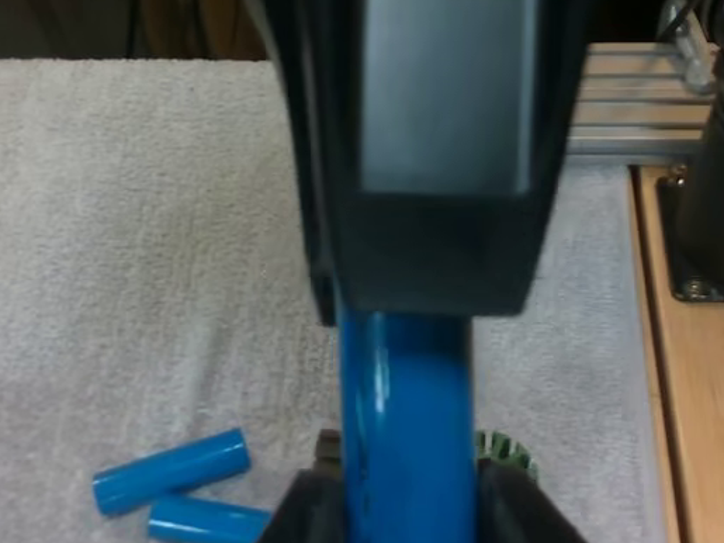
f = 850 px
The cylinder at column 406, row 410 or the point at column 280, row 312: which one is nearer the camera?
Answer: cylinder at column 406, row 410
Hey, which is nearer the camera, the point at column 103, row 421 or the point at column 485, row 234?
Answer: point at column 485, row 234
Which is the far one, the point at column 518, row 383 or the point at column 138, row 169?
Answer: point at column 138, row 169
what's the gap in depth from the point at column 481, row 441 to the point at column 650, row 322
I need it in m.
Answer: 0.072
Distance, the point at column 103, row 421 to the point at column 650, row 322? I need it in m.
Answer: 0.262
